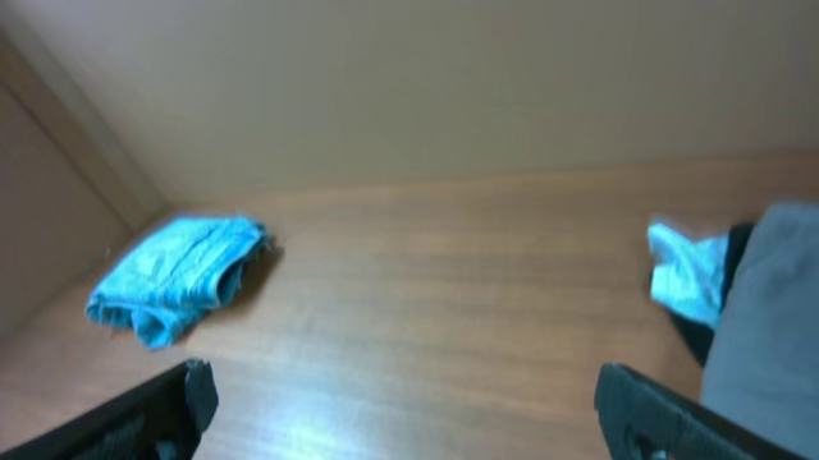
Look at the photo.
[request] Is the grey cloth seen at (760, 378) inside 0.5 m of the manipulator's finger tips? True or false?
[reply] true
